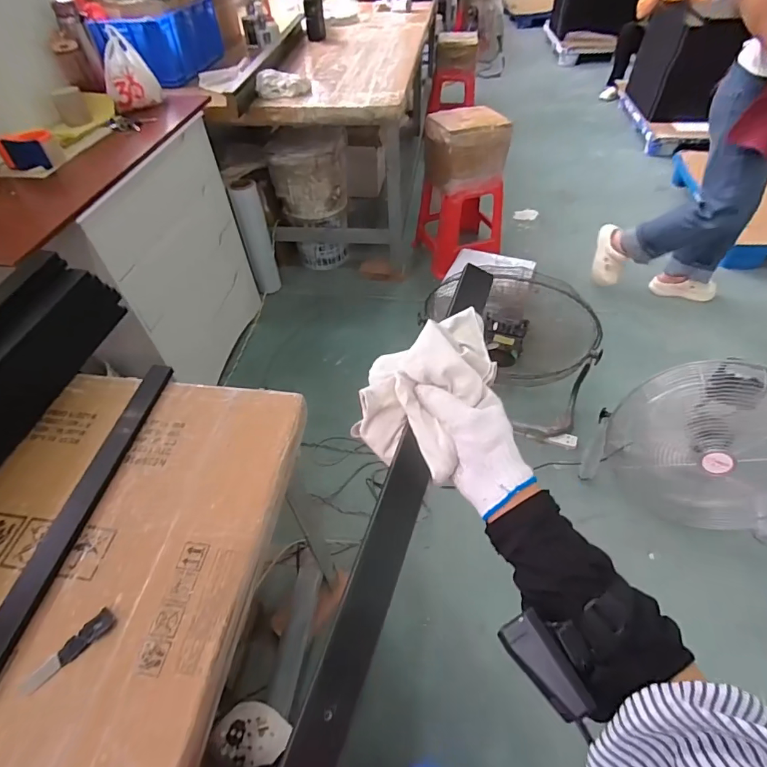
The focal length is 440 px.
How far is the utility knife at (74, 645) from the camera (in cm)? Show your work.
Opposite edges: (22, 692), (114, 613)
Real size across the line of sight ≈ 13.1 cm
Size in the image = √((114 - 22)² + (692 - 613)²) = 121 px
Distance = focal length × real size / size in the image = 440 × 13.1 / 121 = 47.6 cm
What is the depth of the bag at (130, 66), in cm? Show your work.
Opposite edges: (105, 25), (155, 105)
Real size across the line of sight ≈ 27.5 cm
Size in the image = √((155 - 105)² + (105 - 25)²) = 94 px
Distance = focal length × real size / size in the image = 440 × 27.5 / 94 = 128.7 cm
